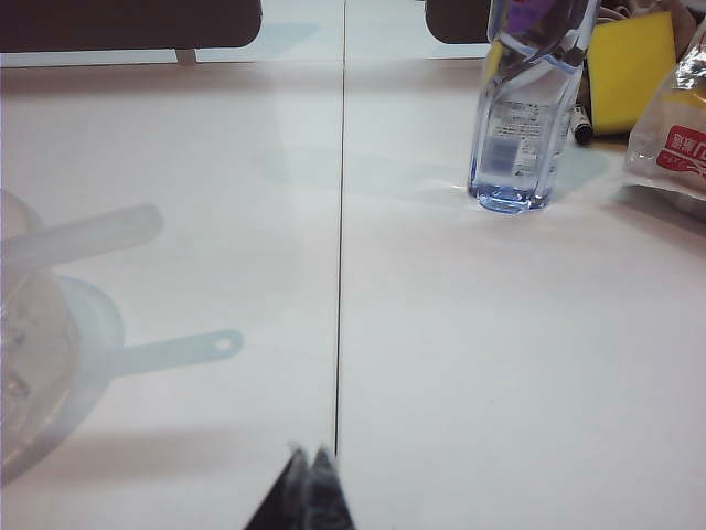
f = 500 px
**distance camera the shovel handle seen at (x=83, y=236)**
Depth: 349 mm.

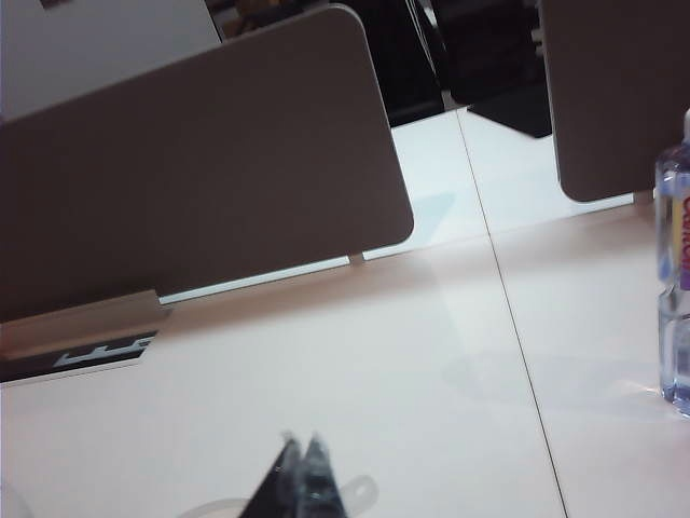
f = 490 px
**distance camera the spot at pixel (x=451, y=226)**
Depth: 765 mm.

